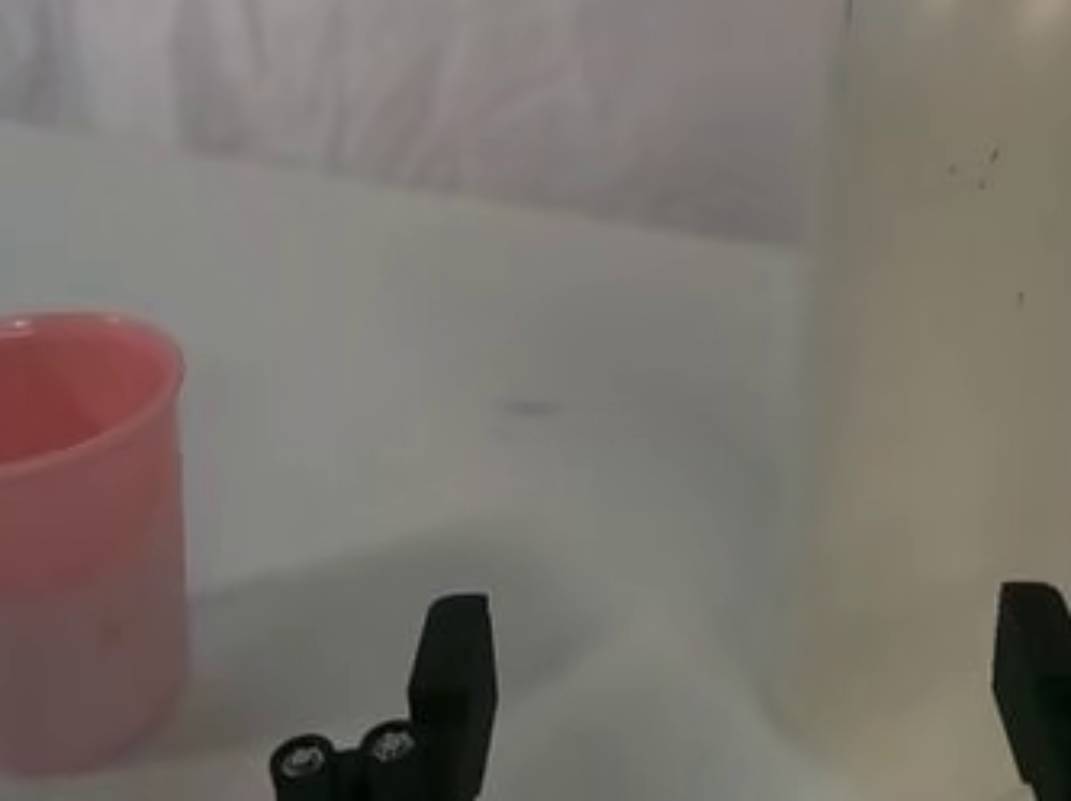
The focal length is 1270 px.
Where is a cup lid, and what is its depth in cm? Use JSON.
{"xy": [17, 535], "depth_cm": 24.4}
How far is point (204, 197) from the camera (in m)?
0.585
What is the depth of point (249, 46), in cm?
68.8
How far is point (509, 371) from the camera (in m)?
0.447
